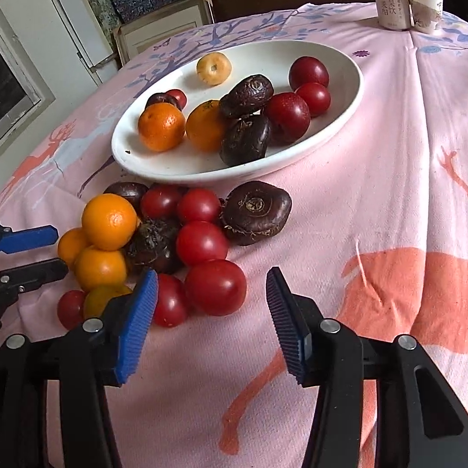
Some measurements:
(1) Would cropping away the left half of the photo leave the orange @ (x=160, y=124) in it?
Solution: no
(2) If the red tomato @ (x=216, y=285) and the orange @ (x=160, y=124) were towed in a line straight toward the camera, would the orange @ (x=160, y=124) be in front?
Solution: no
